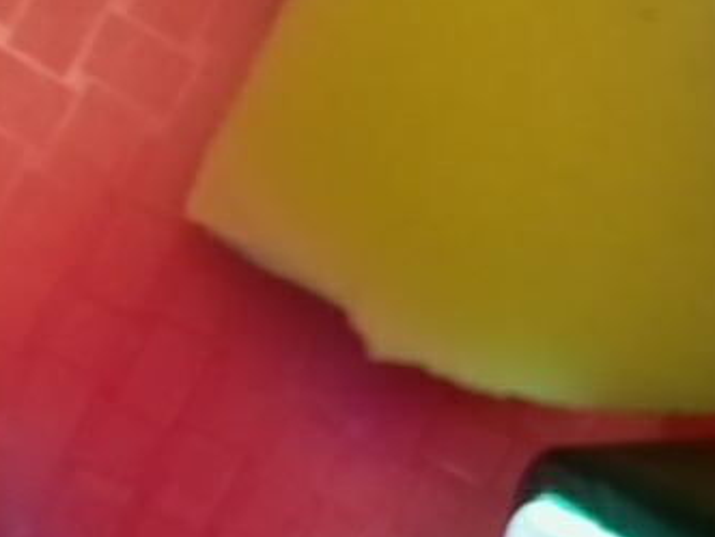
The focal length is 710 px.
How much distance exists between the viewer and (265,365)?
86 millimetres

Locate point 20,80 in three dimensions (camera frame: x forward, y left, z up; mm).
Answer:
(76, 37, 21)

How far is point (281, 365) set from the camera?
0.284 ft

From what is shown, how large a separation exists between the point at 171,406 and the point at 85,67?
0.041 meters

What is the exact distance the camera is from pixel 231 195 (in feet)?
0.274

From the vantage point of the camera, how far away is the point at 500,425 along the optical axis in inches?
3.77

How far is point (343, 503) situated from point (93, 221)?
0.047m

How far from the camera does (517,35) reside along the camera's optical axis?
89 mm

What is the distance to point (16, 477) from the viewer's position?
0.077 metres

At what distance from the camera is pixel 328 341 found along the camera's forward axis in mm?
88

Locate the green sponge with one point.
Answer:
[543, 106]

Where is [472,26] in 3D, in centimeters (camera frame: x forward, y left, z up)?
(8.7, -1.4, 2.8)

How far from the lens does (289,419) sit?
0.087 metres

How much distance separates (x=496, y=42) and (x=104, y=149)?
4.8 cm
